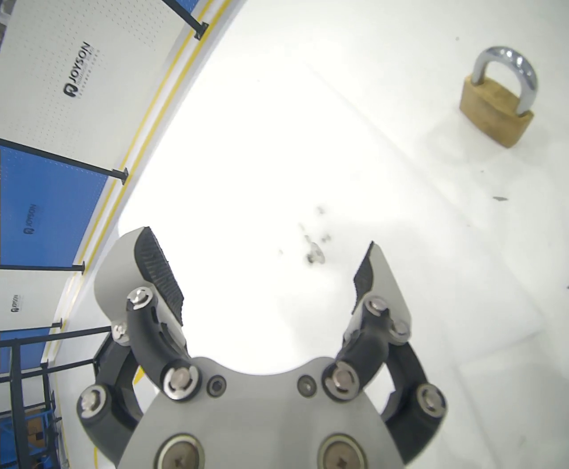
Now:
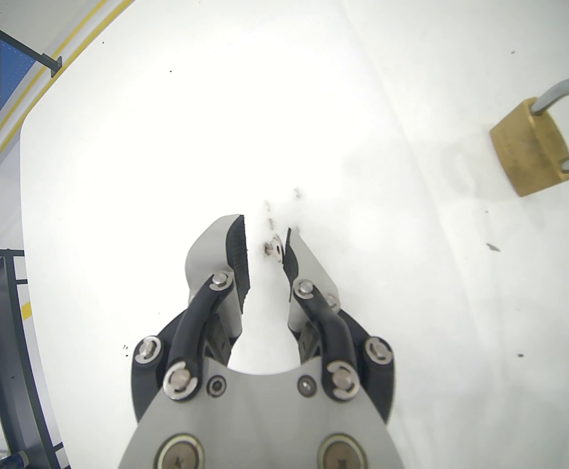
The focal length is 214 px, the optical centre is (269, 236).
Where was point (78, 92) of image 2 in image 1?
[153, 190]
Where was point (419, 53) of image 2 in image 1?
[381, 75]
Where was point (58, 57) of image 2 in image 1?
[124, 169]
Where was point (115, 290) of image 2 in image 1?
[206, 323]
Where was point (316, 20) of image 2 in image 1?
[299, 85]
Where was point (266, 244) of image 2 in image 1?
[307, 254]
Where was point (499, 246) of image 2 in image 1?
[506, 195]
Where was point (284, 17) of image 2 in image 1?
[277, 92]
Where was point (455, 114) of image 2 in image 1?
[426, 107]
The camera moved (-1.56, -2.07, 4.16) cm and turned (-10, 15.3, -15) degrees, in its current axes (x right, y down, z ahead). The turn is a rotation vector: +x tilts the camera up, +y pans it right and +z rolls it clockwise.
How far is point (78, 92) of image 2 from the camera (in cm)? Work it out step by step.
Match in image 1: (153, 190)
Lens distortion: too large to triangulate
Depth ~ 26.6 cm
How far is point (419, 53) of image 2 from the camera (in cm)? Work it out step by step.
Match in image 1: (381, 75)
Lens distortion: too large to triangulate
Depth ~ 13.6 cm
